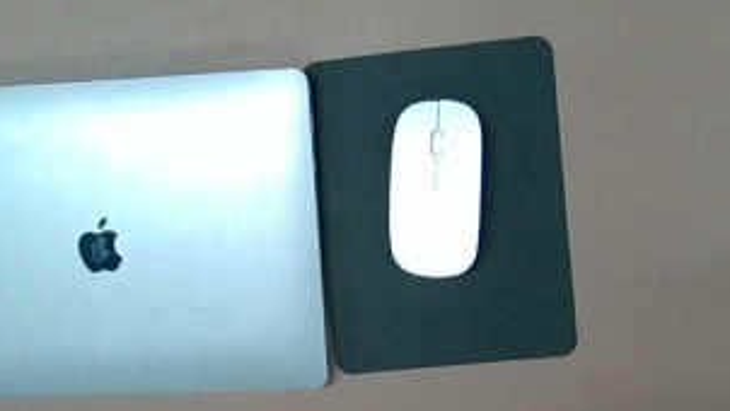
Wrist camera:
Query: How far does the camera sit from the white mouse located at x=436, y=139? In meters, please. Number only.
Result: 0.594
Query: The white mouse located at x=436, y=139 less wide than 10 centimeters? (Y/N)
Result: Y
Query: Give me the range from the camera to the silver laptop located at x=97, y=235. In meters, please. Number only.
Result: 0.627
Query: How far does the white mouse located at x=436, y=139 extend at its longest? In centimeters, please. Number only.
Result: 11.3
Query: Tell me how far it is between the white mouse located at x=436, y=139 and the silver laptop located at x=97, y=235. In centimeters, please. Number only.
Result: 23.7
